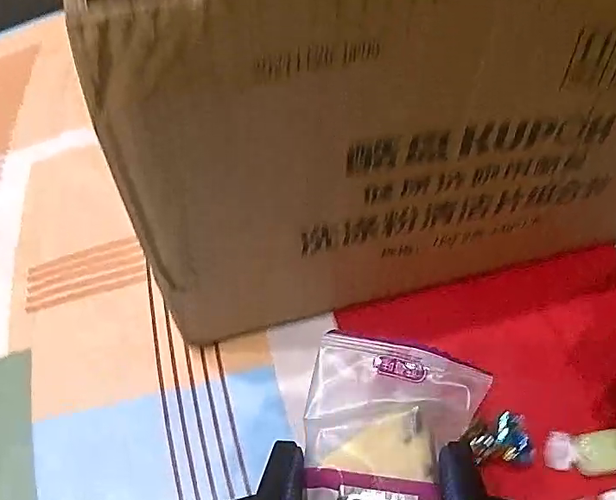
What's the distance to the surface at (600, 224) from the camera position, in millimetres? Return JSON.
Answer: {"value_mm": 228}
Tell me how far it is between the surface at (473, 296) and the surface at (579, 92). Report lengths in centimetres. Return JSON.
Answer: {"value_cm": 11.0}
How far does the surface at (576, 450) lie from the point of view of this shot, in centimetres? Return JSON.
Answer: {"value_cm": 18.1}
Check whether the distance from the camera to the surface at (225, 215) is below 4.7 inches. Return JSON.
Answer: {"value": false}
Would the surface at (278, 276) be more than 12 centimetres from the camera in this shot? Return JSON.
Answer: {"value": true}
